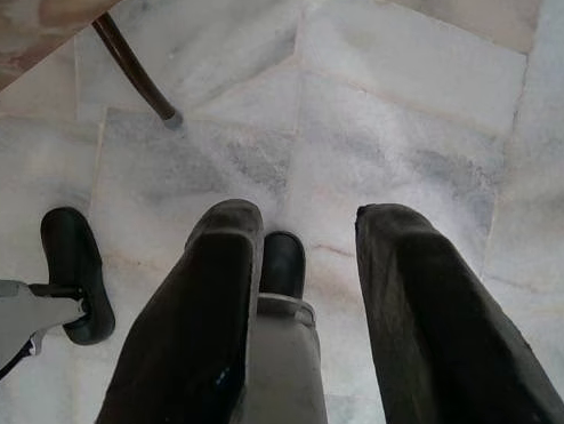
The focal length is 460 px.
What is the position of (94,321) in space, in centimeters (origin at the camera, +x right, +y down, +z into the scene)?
(-25.4, 14.8, 62.0)

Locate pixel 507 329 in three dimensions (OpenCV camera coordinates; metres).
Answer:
(0.033, 0.017, 0.068)

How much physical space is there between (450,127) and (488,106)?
2.26 inches

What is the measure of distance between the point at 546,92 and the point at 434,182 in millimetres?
193

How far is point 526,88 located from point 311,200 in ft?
1.074

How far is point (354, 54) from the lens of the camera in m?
0.610

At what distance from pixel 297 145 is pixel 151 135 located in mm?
203

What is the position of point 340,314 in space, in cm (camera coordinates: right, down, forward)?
(8.1, 14.2, 64.4)

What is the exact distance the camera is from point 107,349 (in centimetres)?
65.6

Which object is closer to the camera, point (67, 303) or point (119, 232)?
point (67, 303)

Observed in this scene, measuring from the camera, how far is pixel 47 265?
649 mm

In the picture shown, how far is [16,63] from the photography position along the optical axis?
1.172ft

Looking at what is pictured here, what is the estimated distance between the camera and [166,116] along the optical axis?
0.604 metres

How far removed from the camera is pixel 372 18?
23.82 inches

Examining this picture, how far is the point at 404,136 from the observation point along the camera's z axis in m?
0.618

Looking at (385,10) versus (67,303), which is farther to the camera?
(385,10)

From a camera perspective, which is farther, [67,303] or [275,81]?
[275,81]

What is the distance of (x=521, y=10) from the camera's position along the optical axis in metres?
0.599

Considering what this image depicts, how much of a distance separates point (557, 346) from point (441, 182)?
284 mm

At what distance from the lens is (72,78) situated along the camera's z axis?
2.037ft

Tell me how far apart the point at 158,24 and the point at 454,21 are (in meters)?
0.401
